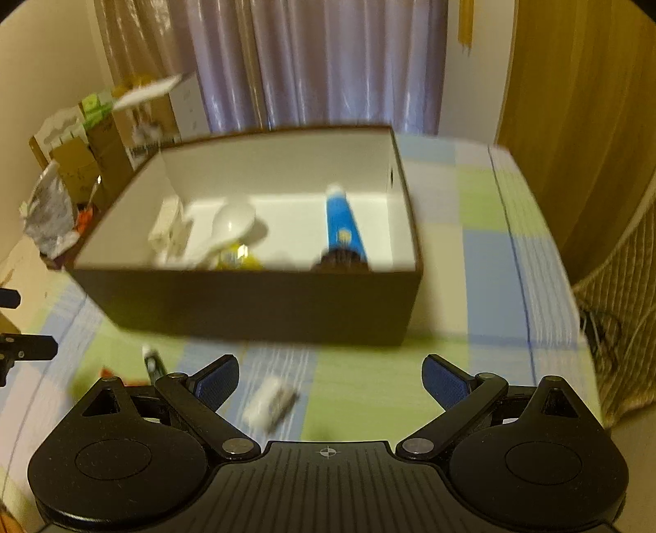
**Is the distance from the camera to the spot at column 145, row 296 smaller than the distance from the camera to the spot at column 182, row 218?**
Yes.

**Depth to the spot at column 497, row 157, please. In millimeters, please. Tell me briefly.**
Roughly 527 millimeters from the viewpoint.

**Tell me how far it is between the spot at column 182, row 218 and the spot at column 482, row 99. In millimeters, please. Tell me briefly.**
Somewhere around 731 millimeters.

**Estimate the true distance between the spot at column 186, row 338 and the spot at column 497, row 157. In millimeters, please. Tell me briefly.**
About 623 millimeters.

**quick q: the spot at column 186, row 338 farther from cam than the spot at column 309, row 94?**
No.

